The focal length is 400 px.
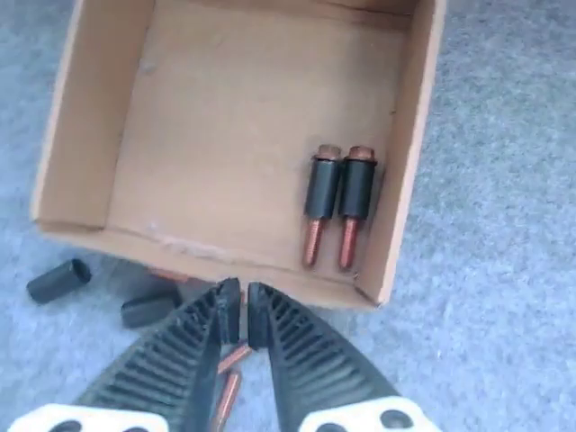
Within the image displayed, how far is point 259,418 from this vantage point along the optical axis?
0.267 meters

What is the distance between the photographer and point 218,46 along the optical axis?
0.922 feet

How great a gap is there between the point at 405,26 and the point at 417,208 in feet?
0.393

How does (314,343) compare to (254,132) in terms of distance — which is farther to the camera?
(254,132)

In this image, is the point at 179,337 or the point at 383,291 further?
the point at 383,291

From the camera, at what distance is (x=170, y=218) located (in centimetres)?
27.7

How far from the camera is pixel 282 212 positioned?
268 millimetres

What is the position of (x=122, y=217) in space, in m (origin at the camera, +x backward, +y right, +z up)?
(-0.279, -0.118, -0.001)

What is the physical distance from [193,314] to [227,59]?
217 mm

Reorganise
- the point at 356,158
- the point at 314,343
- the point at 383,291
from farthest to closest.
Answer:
the point at 356,158
the point at 383,291
the point at 314,343

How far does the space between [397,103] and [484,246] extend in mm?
107

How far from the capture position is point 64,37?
303 mm

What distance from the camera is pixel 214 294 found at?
0.120 m

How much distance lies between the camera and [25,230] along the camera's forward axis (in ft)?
0.960

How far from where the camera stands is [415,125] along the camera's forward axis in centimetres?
19.8

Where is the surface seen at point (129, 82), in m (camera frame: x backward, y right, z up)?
(-0.273, -0.111, 0.089)

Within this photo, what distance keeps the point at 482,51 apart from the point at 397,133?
0.087 m

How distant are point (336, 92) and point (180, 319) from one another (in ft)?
0.673

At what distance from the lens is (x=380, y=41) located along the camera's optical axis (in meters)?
0.269

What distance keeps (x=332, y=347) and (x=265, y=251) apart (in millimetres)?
174

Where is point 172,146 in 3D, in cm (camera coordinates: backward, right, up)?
(-28.0, -8.4, 4.8)

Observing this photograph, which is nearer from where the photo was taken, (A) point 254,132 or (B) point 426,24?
(B) point 426,24

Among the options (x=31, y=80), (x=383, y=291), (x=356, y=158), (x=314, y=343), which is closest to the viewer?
(x=314, y=343)
